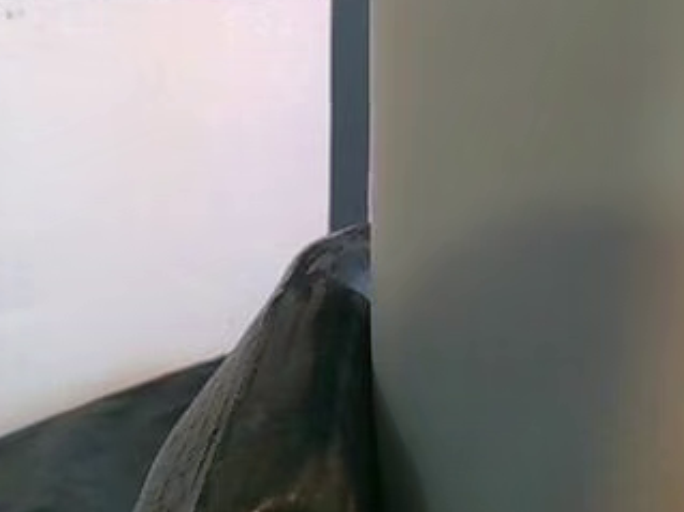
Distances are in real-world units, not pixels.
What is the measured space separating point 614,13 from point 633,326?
0.021 m

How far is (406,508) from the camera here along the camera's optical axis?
2.79 inches

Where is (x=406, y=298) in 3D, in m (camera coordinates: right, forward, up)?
(0.005, 0.065, -0.003)

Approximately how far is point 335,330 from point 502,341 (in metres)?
0.016

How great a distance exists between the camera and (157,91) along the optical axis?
833mm

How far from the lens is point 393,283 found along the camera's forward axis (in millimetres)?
65

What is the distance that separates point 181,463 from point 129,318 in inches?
32.21

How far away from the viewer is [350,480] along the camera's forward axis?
0.062 meters

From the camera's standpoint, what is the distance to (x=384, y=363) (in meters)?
0.069

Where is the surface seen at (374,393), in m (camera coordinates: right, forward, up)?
(0.003, 0.071, -0.011)

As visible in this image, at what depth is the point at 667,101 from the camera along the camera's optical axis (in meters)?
0.054

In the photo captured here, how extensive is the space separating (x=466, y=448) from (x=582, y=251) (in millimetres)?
18

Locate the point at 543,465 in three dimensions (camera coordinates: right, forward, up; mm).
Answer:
(15, 63, -15)

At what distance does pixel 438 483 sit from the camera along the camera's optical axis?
6.7 cm

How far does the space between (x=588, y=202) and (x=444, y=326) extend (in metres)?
0.014

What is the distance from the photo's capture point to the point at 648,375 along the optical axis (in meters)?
0.059

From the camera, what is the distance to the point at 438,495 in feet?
0.223
